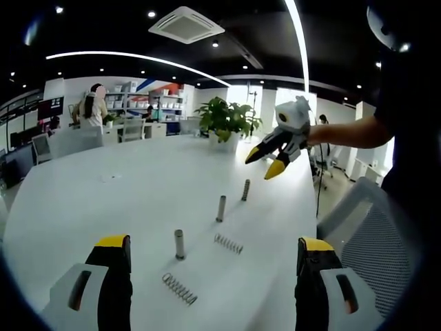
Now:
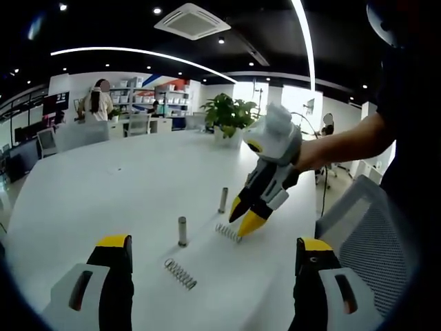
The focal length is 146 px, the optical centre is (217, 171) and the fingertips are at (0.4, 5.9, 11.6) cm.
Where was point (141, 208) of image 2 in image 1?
[136, 218]
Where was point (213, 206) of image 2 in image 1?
[210, 215]
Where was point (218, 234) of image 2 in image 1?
[217, 245]
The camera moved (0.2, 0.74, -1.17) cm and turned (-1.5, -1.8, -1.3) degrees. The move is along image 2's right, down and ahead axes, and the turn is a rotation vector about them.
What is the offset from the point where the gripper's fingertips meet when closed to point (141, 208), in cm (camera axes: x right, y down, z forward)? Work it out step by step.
Same point in image 1: (136, 218)
Lens distortion: too large to triangulate
Estimated depth ≈ 27.8 cm
Right of the camera ≈ -16.3 cm
Down from the camera ≈ 7.9 cm
From the fingertips = (right, down, depth) - fingertips = (-16.3, 7.9, 27.8) - (0.4, 5.9, 11.6) = (-16.7, 2.0, 16.2) cm
Between the fingers? no
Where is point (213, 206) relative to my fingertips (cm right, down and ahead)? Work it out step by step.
Same point in image 1: (210, 215)
Lens distortion: small
Corrected for the turn = (210, 215) rotated by (1.5, 1.8, 1.3) degrees = (214, 211)
Disparity in y = 211 - 206 = 5 px, too small to triangulate
Estimated depth ≈ 32.5 cm
Right of the camera = (x - centre x) × depth / focal length = (213 - 217) × 32.5 / 146 = -0.9 cm
Down from the camera = (y - centre y) × depth / focal length = (206 - 171) × 32.5 / 146 = 7.8 cm
From the fingertips = (right, down, depth) - fingertips = (-0.9, 7.8, 32.5) - (0.4, 5.9, 11.6) = (-1.3, 1.9, 20.9) cm
Between the fingers? no
